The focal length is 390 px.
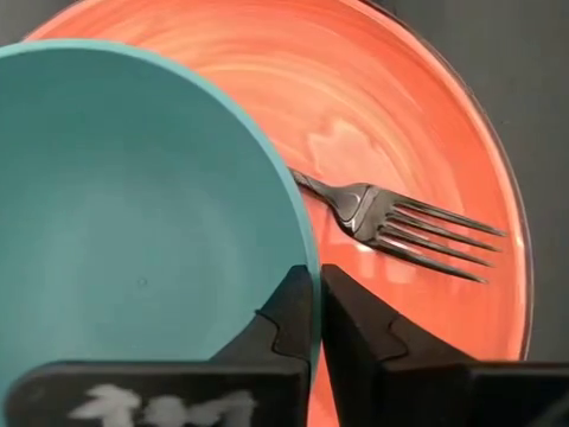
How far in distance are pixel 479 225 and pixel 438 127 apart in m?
0.041

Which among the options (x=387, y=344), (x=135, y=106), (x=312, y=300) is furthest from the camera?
(x=135, y=106)

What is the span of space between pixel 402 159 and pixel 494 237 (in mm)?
45

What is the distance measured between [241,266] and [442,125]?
96 mm

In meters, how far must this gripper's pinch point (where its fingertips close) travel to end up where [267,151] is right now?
0.039

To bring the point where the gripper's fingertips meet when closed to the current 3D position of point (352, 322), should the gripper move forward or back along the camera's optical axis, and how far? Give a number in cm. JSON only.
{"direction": "back", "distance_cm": 3.8}

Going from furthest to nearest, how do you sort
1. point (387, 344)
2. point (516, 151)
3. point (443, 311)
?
1. point (516, 151)
2. point (443, 311)
3. point (387, 344)

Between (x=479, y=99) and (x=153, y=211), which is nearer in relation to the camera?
(x=153, y=211)

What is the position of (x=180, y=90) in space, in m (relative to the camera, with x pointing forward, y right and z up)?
(0.119, -0.032, 0.038)

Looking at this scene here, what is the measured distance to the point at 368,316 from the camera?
73 millimetres

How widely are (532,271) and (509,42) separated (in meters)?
0.105

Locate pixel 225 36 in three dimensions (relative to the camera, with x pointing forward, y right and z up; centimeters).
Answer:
(17.7, -2.7, 8.2)

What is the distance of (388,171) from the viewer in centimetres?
16.0

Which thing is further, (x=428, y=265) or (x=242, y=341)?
(x=428, y=265)

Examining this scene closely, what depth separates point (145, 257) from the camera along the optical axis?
151mm

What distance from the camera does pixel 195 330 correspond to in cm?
14.8

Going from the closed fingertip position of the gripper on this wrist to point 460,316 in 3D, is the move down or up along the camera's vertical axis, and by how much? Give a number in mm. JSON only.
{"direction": "down", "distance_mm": 20}

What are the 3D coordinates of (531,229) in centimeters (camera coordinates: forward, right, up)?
(16.6, 10.6, -0.7)

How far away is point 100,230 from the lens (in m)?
0.152

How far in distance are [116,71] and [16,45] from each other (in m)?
0.028

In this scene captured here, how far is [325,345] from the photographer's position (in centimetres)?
9.3

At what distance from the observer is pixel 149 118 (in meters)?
0.132

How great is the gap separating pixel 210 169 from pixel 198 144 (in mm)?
10

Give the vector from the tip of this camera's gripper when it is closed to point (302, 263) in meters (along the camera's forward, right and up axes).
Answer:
(0.005, -0.003, 0.004)

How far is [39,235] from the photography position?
148 millimetres

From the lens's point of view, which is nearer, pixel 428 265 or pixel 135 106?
pixel 135 106

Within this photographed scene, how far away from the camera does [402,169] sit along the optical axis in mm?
157
